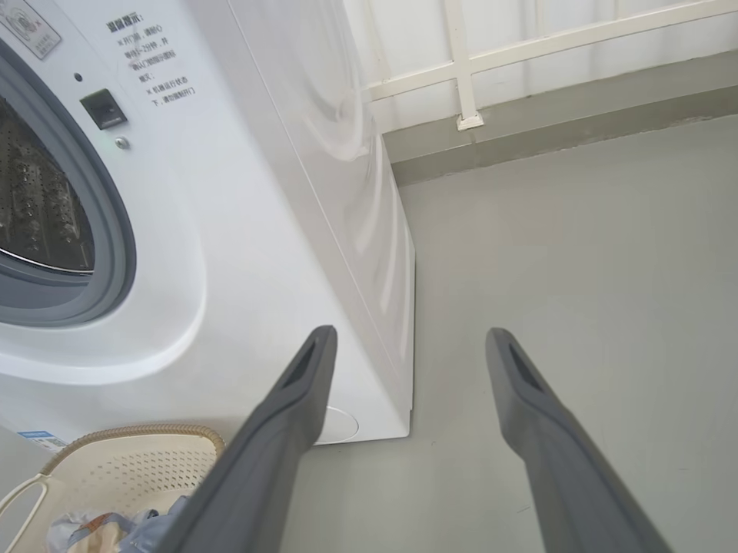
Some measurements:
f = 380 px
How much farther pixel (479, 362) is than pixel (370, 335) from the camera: 143 millimetres.
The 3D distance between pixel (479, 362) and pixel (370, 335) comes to 223 millimetres.
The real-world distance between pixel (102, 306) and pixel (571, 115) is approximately 956 millimetres.
